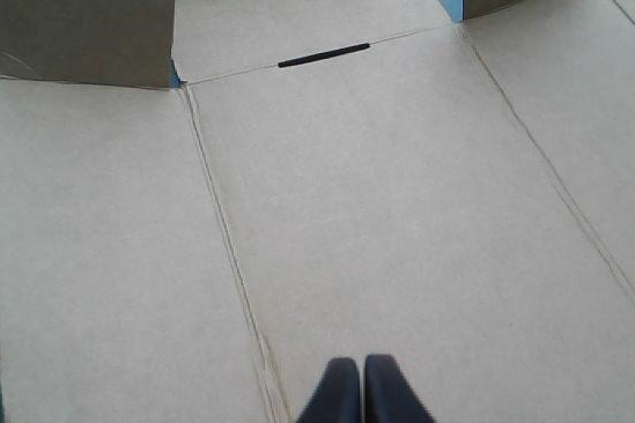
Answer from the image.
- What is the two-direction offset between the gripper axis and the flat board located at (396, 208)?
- Right by 2.7 cm, then down by 3.6 cm.
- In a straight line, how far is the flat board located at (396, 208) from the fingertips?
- Approximately 26.2 cm.
